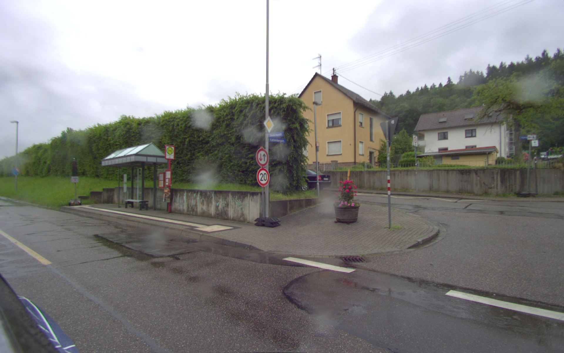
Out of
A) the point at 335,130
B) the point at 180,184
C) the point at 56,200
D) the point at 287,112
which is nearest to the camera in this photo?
the point at 287,112

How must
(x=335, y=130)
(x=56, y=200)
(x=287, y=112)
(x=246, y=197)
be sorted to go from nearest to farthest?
(x=246, y=197), (x=287, y=112), (x=56, y=200), (x=335, y=130)

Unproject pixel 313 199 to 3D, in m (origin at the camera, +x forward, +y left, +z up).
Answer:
(11.90, -1.45, -0.96)

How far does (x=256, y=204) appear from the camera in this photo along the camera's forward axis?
9707 millimetres

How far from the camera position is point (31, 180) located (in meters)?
38.0

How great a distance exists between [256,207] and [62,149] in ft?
97.0

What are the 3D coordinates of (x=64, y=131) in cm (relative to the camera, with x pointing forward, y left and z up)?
(2948, 2143, 431)

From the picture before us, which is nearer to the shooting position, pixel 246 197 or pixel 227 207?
pixel 246 197

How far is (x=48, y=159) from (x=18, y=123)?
16.9ft

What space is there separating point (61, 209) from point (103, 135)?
6.51 metres

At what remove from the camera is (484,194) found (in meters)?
14.7

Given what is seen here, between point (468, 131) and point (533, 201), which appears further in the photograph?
point (468, 131)

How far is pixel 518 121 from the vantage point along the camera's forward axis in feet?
62.6

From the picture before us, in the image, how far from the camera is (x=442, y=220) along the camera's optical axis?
8.86 meters

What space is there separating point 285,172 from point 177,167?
366 inches

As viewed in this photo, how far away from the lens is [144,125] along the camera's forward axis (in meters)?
19.1

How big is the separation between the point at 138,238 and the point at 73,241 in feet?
40.9

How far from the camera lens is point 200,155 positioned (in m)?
15.5

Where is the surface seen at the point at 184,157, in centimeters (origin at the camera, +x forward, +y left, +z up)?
(1684, 537, 101)

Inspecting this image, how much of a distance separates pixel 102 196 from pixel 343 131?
20.9 metres

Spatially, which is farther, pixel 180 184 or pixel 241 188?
pixel 180 184

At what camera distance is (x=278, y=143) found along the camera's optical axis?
37.4 feet

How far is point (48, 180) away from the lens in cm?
3251
